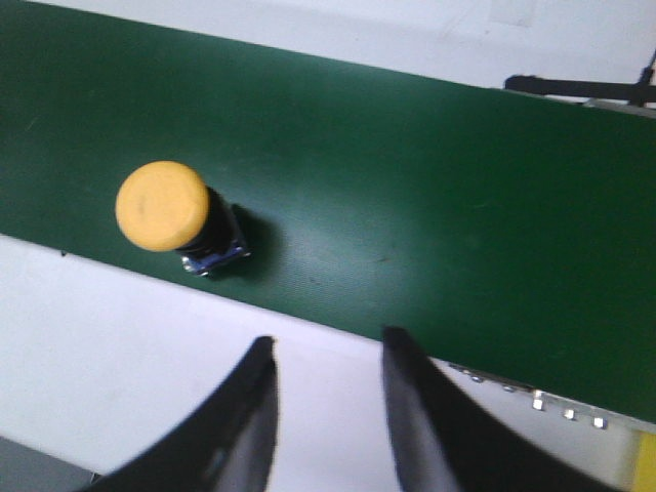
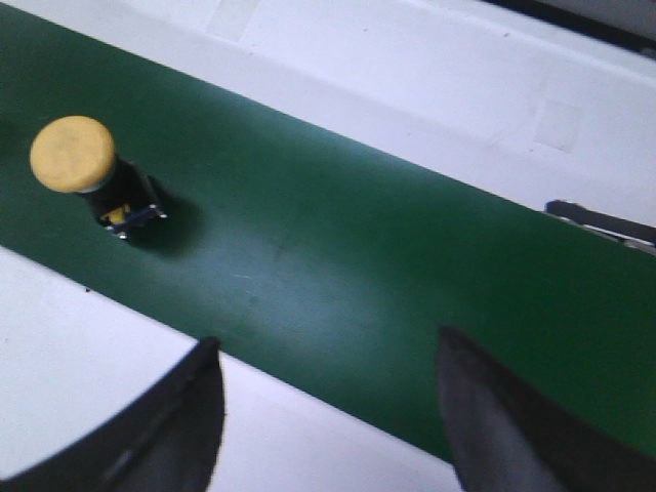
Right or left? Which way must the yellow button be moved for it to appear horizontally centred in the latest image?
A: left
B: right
B
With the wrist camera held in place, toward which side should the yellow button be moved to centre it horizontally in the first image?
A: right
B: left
A
